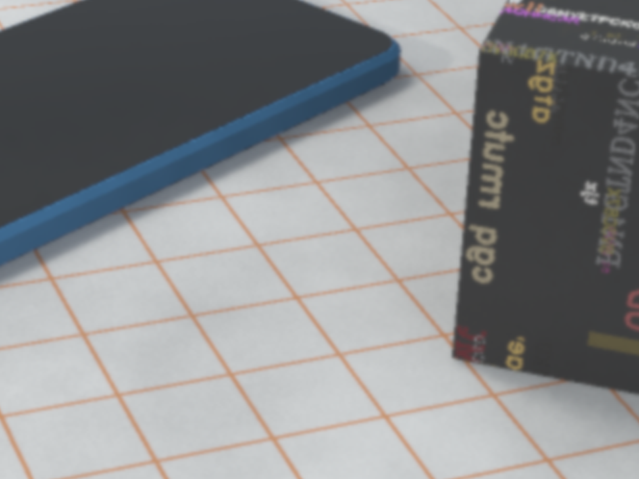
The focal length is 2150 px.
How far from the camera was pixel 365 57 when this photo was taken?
1.619 ft

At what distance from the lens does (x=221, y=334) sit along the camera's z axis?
403 mm

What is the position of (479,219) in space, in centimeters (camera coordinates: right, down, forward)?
(2.8, -0.4, 38.2)

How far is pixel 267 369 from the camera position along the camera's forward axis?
393 millimetres

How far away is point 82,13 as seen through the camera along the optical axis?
20.00 inches

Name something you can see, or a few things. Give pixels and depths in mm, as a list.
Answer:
- phone [44, 123]: 457 mm

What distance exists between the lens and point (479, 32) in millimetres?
529

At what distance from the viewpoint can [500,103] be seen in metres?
0.37

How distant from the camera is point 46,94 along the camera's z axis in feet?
1.54

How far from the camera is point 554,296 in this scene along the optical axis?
38.5 cm

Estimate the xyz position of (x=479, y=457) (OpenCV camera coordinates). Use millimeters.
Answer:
(28, 38, 372)
